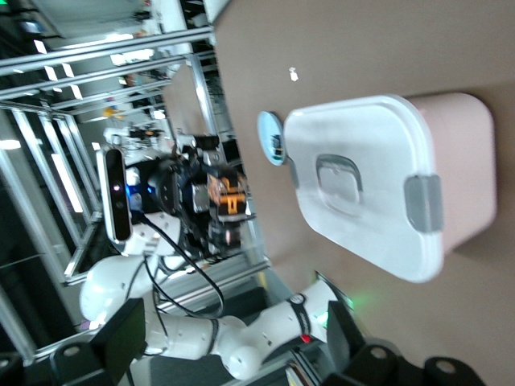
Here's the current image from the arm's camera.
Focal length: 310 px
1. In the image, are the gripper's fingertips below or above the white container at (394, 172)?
In the image, the gripper's fingertips are below the white container at (394, 172).
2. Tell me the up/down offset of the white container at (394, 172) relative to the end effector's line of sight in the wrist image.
6 centimeters up relative to the gripper axis.
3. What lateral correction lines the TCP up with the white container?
16 centimeters right to line up with the white container.
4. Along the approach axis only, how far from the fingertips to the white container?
Around 19 centimeters forward.
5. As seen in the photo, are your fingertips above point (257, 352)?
Yes.
